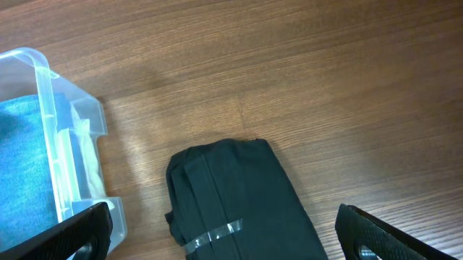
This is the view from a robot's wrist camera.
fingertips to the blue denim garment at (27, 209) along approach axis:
13.3 cm
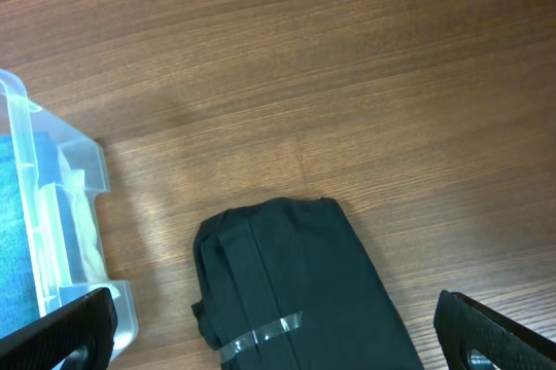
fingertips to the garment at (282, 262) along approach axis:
18.2 cm
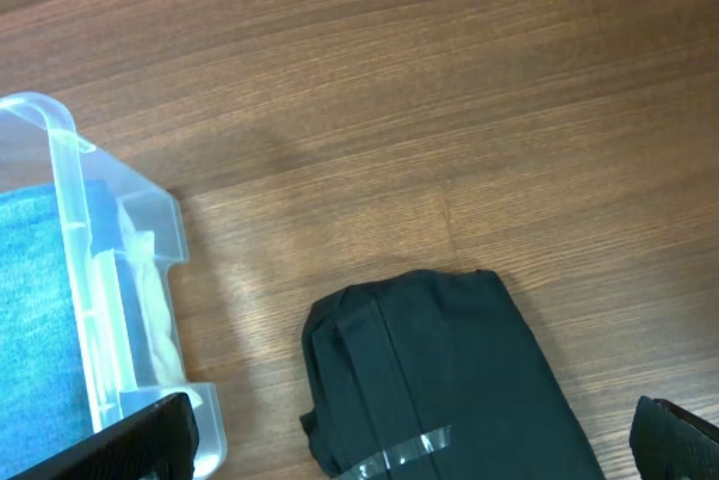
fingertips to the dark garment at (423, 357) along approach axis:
18.3 cm
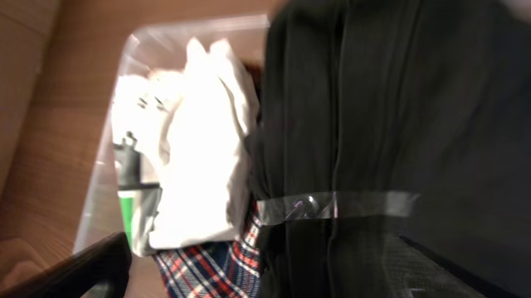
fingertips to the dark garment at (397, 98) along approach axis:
6.6 cm
